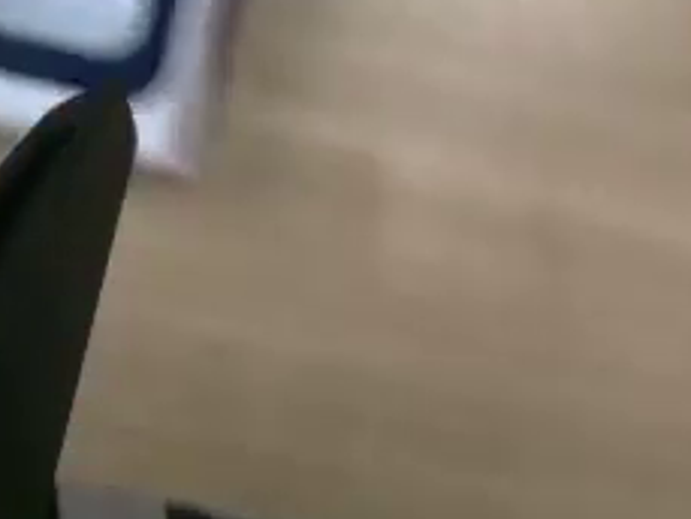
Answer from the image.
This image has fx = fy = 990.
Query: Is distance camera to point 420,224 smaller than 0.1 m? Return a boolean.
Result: False
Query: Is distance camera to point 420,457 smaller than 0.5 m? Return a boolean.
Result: True
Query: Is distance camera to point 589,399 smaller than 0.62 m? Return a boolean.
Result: True
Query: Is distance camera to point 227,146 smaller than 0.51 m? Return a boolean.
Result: True
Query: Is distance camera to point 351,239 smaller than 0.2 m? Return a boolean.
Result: False
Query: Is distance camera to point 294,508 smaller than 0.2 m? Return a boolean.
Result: False
